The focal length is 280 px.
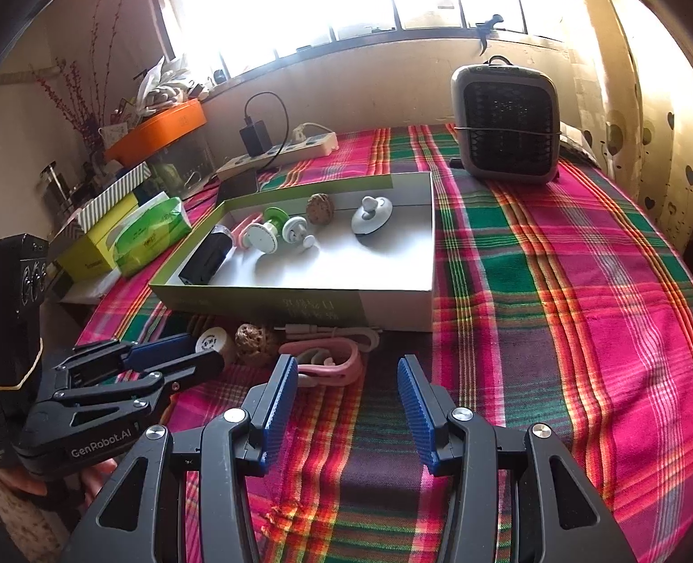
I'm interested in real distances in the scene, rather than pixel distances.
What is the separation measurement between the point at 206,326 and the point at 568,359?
0.257 m

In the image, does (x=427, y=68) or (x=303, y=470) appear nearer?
(x=303, y=470)

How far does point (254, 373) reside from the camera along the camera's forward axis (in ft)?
0.532

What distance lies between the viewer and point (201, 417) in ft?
0.473

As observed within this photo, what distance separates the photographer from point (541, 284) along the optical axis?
15.6cm

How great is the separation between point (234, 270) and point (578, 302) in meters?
0.287

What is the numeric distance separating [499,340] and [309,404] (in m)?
0.113

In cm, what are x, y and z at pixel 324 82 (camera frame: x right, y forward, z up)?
(-4.6, 49.0, 43.5)

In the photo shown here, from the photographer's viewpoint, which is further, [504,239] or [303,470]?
[504,239]

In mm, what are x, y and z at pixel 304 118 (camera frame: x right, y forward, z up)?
(-95, 554, 376)

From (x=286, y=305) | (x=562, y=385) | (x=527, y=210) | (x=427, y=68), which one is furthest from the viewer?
(x=427, y=68)

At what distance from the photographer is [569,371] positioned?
0.110 metres

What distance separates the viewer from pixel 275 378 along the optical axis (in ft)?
0.318

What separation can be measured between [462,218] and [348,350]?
162mm

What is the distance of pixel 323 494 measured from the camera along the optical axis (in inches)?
4.03

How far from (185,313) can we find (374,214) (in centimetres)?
19.1

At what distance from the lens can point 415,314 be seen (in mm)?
145

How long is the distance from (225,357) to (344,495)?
110 millimetres

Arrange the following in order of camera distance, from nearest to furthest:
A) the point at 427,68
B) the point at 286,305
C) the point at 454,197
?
the point at 286,305 → the point at 454,197 → the point at 427,68

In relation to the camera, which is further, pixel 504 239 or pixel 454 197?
pixel 454 197

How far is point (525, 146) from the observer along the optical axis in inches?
8.45

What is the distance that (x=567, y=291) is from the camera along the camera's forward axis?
5.71 inches

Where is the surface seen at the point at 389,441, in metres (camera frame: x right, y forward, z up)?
(0.021, 0.116, -0.077)
